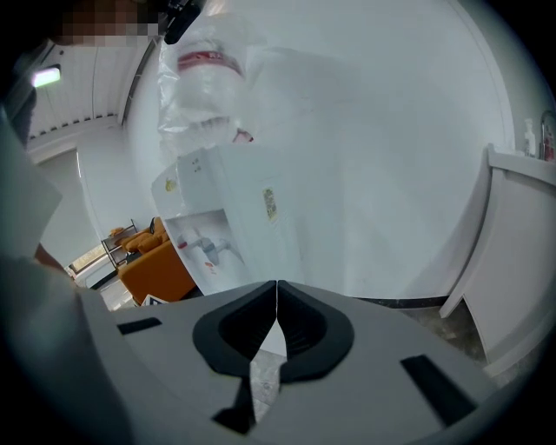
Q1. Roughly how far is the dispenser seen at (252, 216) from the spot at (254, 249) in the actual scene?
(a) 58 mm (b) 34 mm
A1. a

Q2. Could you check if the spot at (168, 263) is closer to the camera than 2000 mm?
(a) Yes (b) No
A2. a

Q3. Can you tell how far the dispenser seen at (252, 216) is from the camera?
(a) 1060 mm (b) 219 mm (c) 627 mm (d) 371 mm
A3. b

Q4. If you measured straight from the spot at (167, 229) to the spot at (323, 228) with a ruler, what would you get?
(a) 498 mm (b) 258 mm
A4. a

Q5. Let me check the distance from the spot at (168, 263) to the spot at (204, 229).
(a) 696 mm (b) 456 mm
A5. a

